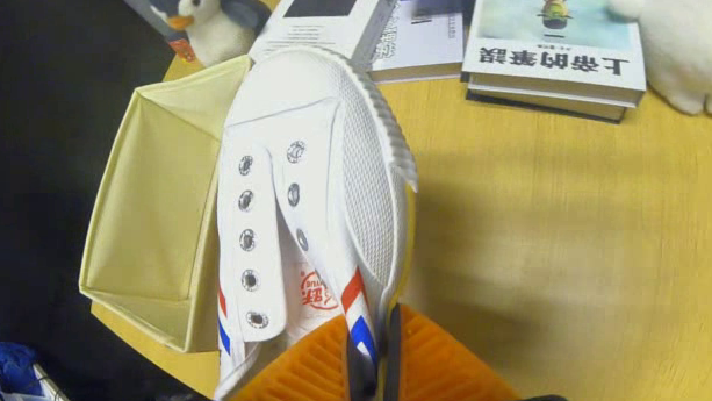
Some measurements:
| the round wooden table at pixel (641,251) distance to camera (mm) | 235 |
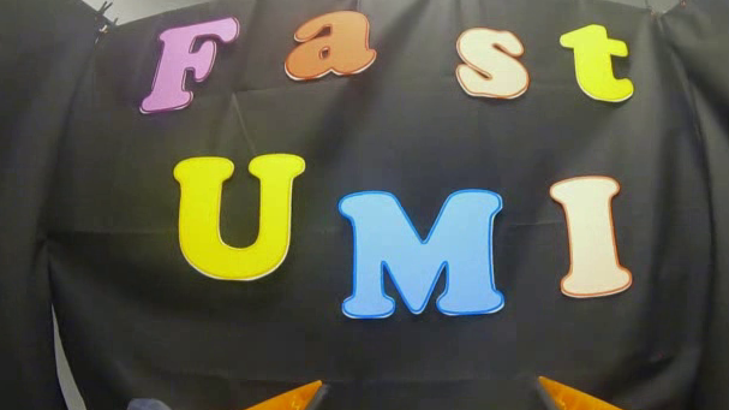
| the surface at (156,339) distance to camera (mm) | 897 |
